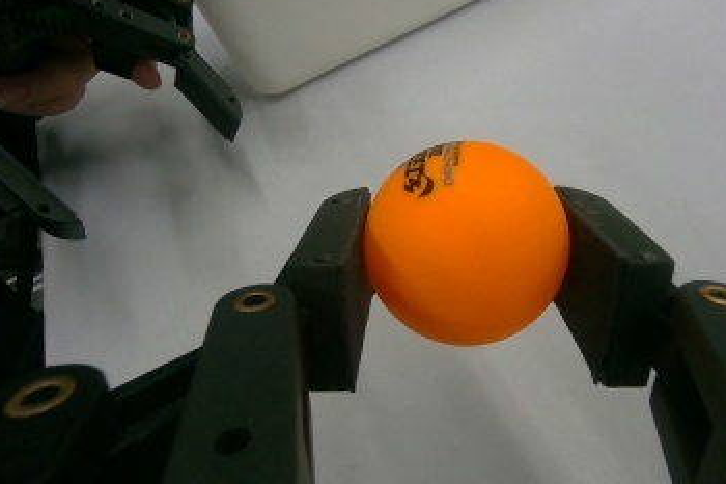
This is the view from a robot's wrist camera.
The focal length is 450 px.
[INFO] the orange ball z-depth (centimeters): 8.2
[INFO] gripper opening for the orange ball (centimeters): 4.0
